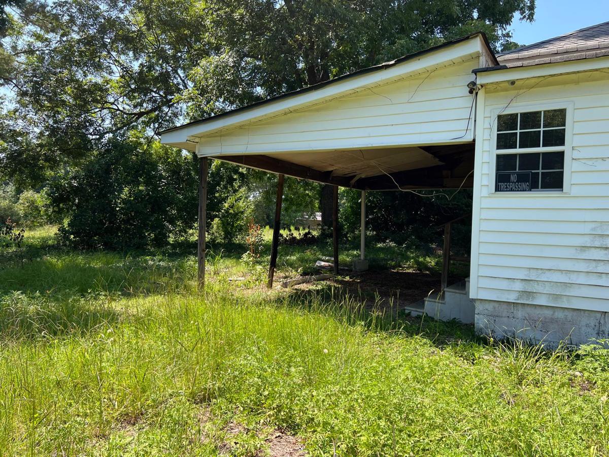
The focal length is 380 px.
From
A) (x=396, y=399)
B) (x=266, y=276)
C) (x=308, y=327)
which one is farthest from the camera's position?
(x=266, y=276)

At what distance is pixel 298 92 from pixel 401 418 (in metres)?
4.07

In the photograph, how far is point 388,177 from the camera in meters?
9.50

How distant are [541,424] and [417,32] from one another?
12.8 metres

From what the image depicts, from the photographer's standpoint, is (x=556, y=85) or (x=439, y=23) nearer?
(x=556, y=85)

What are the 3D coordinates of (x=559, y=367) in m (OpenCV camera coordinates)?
(2.26, 1.23, 3.40)

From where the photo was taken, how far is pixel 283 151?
5543 mm

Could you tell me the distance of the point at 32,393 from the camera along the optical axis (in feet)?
8.32

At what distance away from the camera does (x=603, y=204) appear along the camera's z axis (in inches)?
156

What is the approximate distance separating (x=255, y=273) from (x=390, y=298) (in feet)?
9.62

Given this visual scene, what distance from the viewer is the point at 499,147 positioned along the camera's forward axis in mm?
4395

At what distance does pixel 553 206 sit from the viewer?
4.16 meters

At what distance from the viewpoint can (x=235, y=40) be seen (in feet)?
37.9

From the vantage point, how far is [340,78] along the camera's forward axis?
4.76 metres

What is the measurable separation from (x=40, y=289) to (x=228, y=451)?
5559mm

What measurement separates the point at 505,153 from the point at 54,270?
799 cm

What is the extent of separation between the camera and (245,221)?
15.2 meters

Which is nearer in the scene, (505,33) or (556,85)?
(556,85)

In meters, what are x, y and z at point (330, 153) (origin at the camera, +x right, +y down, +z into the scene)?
(0.45, -1.29, 6.53)

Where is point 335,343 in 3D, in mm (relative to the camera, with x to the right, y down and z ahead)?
(287, 1052, 3516)

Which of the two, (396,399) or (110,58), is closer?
(396,399)

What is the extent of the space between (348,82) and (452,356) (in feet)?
10.9

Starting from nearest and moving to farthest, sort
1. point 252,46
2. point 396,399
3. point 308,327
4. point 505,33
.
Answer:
point 396,399, point 308,327, point 252,46, point 505,33
